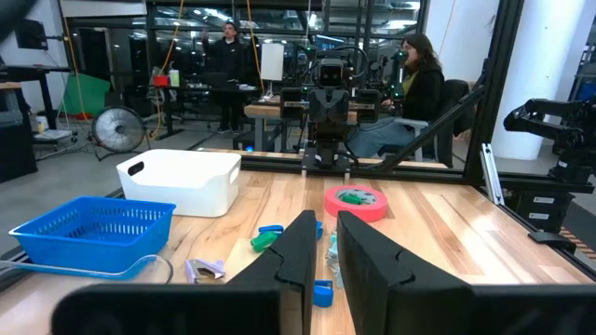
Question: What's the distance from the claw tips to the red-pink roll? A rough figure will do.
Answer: 441 mm

